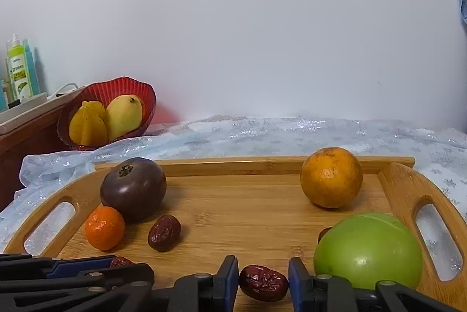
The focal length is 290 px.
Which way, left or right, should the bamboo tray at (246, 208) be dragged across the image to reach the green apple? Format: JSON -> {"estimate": "right"}
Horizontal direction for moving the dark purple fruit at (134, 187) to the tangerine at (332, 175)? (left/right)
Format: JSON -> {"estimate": "right"}
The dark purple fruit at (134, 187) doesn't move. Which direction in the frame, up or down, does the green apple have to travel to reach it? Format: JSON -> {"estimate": "up"}
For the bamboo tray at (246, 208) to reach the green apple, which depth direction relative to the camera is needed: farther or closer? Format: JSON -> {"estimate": "closer"}
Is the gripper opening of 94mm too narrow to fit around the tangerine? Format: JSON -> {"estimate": false}
